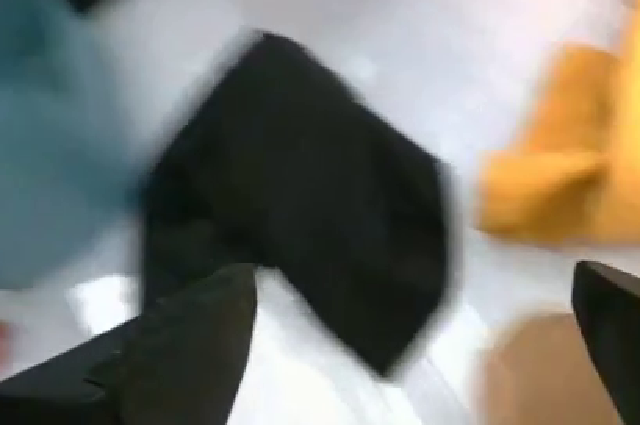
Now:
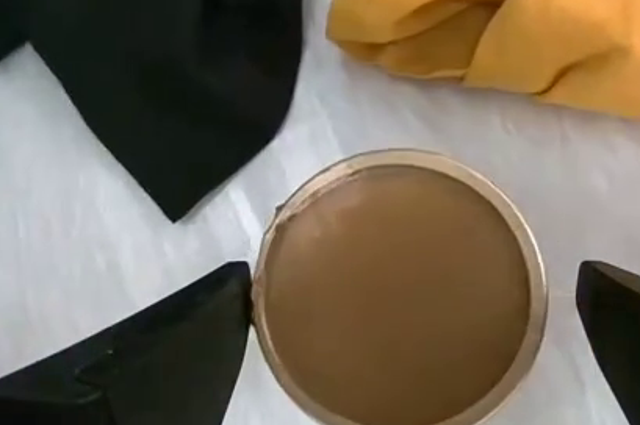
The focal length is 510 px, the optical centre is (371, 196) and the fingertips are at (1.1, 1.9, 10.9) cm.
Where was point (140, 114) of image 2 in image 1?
[352, 302]
